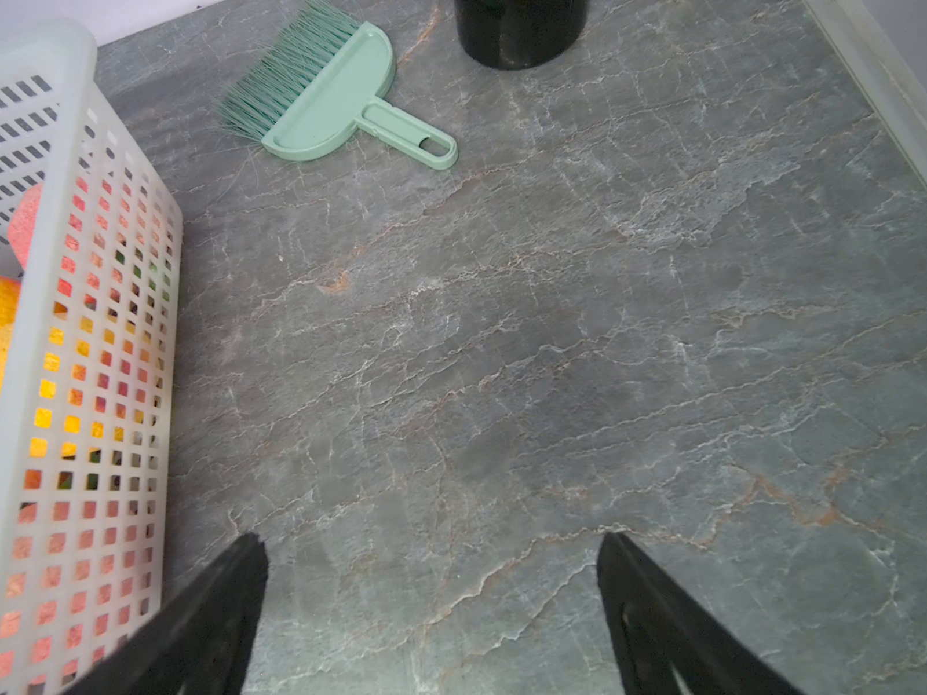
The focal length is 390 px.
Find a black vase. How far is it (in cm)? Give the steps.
Location: (513, 35)
Edge pixels: (458, 35), (578, 35)
Apparent size = 578 - 458 = 120 px
Physical size ≈ 7.9 cm
Distance = focal length × physical size / apparent size = 390 × 7.9 / 120 = 25.7 cm
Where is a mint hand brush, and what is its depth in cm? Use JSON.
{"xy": [316, 88], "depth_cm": 28.9}
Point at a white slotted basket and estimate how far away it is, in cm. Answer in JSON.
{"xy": [3, 124], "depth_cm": 23.5}
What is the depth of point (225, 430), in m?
0.228
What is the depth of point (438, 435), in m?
0.203
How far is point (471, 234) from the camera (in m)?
0.235
